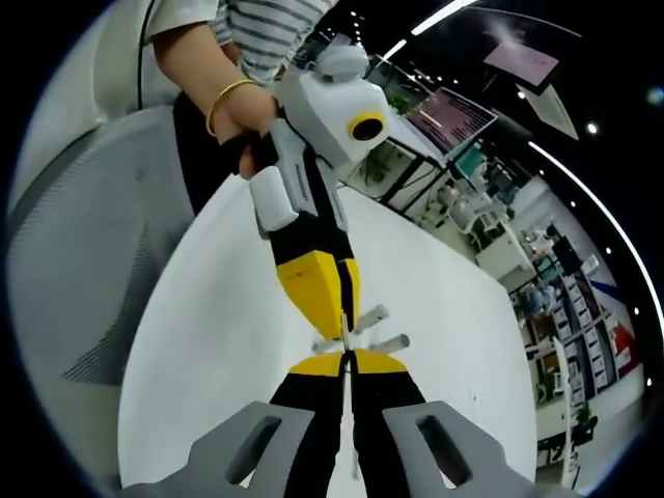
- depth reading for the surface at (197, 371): 164 millimetres
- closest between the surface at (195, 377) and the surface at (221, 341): the surface at (195, 377)
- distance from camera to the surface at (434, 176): 1853 millimetres
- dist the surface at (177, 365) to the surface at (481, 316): 719 millimetres
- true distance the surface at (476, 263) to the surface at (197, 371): 3781 millimetres
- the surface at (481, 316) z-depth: 555 millimetres
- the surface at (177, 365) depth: 154 millimetres
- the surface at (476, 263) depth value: 3132 millimetres
